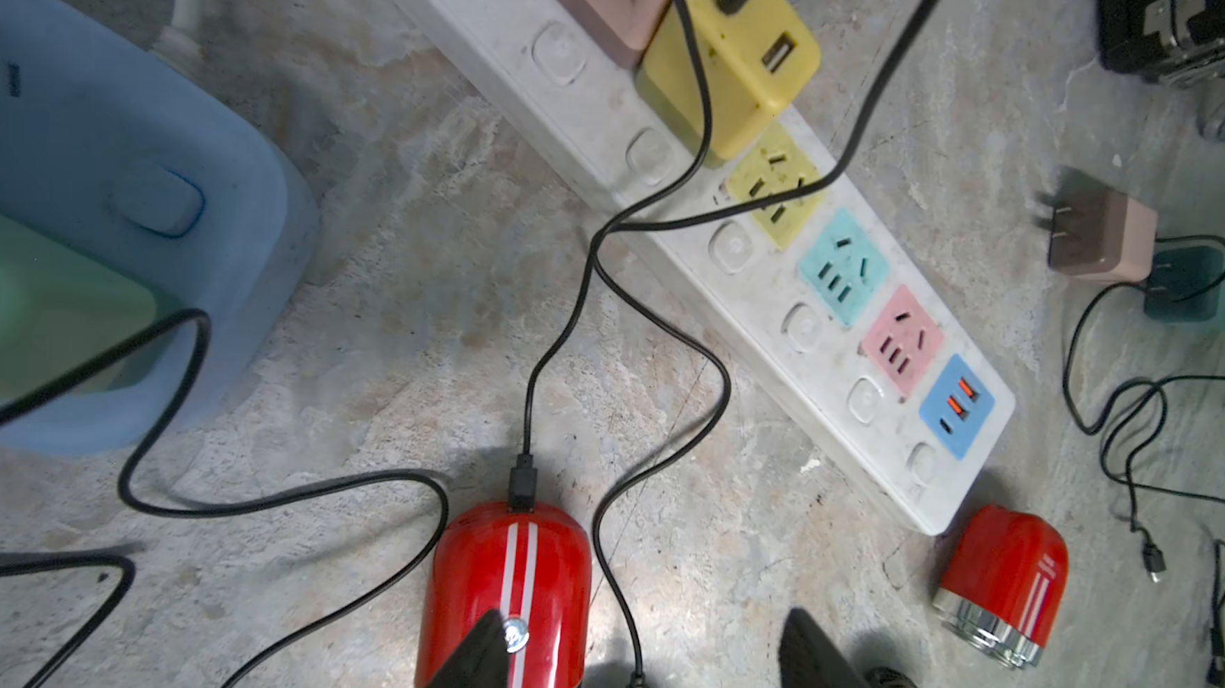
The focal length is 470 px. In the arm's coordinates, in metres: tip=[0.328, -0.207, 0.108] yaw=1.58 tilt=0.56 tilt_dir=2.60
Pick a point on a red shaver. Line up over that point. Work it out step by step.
Red shaver: pixel (510, 570)
Spot straight below the gripper: (570, 493)
Gap right in the picture ≈ -0.025 m
Gap up in the picture ≈ -0.014 m
Picture right, in the arm's axes = (cos(yaw), sin(yaw)) = (cos(1.58), sin(1.58)) = (-0.009, 1.000)
Picture up, in the arm's axes = (-sin(yaw), cos(yaw)) = (-1.000, -0.009)
Move = gap right × picture right + gap up × picture up = -0.025 × (-0.009, 1.000) + (-0.014) × (-1.000, -0.009) = (0.014, -0.025) m
Target = tip + move = (0.328, -0.207) + (0.014, -0.025) = (0.342, -0.232) m
Length of the move = √(0.014² + (-0.025)²) = 0.029 m
Lined up to begin with (within 0.02 m)? 0.029 ≥ 0.02, so no
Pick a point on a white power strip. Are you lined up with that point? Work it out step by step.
White power strip: pixel (562, 99)
Spot straight below the gripper: (570, 493)
Gap right in the picture ≈ -0.007 m
Gap up in the picture ≈ 0.130 m
Picture right, in the arm's axes = (cos(yaw), sin(yaw)) = (cos(1.58), sin(1.58)) = (-0.009, 1.000)
Picture up, in the arm's axes = (-sin(yaw), cos(yaw)) = (-1.000, -0.009)
Move = gap right × picture right + gap up × picture up = -0.007 × (-0.009, 1.000) + 0.130 × (-1.000, -0.009) = (-0.130, -0.008) m
Target = tip + move = (0.328, -0.207) + (-0.130, -0.008) = (0.198, -0.215) m
Length of the move = √((-0.130)² + (-0.008)²) = 0.130 m
Lined up (within 0.02 m)? 0.130 ≥ 0.02, so no
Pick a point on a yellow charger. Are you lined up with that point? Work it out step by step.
Yellow charger: pixel (730, 57)
Spot straight below the gripper: (570, 493)
Gap right in the picture ≈ 0.031 m
Gap up in the picture ≈ 0.125 m
Picture right, in the arm's axes = (cos(yaw), sin(yaw)) = (cos(1.58), sin(1.58)) = (-0.009, 1.000)
Picture up, in the arm's axes = (-sin(yaw), cos(yaw)) = (-1.000, -0.009)
Move = gap right × picture right + gap up × picture up = 0.031 × (-0.009, 1.000) + 0.125 × (-1.000, -0.009) = (-0.125, 0.030) m
Target = tip + move = (0.328, -0.207) + (-0.125, 0.030) = (0.203, -0.177) m
Length of the move = √((-0.125)² + 0.030²) = 0.129 m
Lined up (within 0.02 m)? 0.129 ≥ 0.02, so no
